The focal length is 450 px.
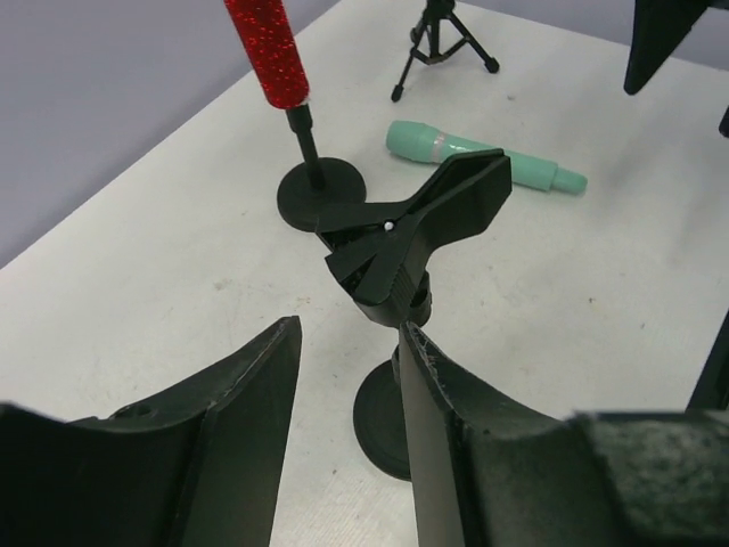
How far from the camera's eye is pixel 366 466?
0.384m

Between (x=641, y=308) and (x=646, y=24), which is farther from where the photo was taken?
(x=641, y=308)

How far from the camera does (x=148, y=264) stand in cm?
52.7

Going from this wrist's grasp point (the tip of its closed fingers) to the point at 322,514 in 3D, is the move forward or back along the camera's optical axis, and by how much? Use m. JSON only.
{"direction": "forward", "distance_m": 0.219}

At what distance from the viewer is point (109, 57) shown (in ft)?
1.820

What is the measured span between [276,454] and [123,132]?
639 millimetres

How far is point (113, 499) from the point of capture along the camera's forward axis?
0.047 metres

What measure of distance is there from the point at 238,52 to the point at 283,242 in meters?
0.376

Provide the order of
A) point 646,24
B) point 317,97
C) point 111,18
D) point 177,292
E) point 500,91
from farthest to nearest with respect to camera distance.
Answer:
point 317,97 → point 500,91 → point 111,18 → point 177,292 → point 646,24

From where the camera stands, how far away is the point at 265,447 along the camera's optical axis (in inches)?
4.06

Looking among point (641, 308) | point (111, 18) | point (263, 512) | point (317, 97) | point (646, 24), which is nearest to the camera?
point (263, 512)

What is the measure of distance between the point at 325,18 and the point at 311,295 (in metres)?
0.541

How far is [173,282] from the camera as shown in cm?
51.0

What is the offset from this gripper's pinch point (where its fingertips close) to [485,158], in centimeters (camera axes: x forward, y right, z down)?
(1.5, 5.0, -6.1)

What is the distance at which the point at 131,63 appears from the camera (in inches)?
22.77

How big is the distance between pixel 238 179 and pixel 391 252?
18.40 inches

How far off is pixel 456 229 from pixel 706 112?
57.2cm

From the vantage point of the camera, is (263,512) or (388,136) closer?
(263,512)

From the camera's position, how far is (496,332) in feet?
1.424

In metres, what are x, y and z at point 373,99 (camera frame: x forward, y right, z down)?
(0.635, 0.016, -0.254)

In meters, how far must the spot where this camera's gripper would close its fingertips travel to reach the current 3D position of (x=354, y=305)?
0.319

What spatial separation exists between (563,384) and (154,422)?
40.4 cm

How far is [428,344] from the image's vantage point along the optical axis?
11.9 centimetres

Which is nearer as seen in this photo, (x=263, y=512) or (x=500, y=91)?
(x=263, y=512)

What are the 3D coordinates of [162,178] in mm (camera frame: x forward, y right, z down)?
(601, -270, -135)

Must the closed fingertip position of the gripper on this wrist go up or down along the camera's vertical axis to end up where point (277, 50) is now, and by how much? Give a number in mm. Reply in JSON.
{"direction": "up", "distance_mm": 188}

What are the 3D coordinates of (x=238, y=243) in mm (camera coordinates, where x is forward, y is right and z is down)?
(528, -145, -42)
